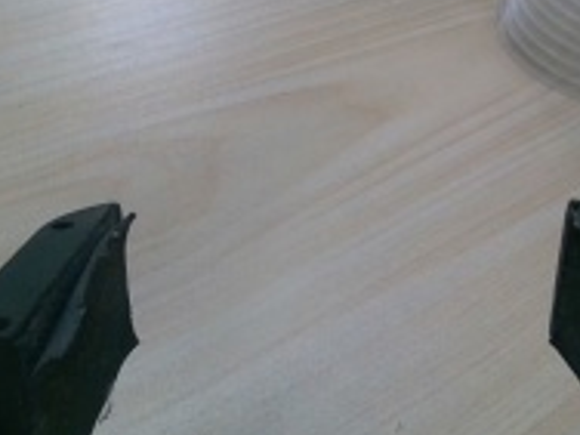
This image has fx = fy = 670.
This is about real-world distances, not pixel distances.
range the spot at pixel column 550, row 381 to the spot at pixel column 532, row 260: 34 mm
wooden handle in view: NO
the counter located at column 87, row 32 distance from viewpoint: 216 mm
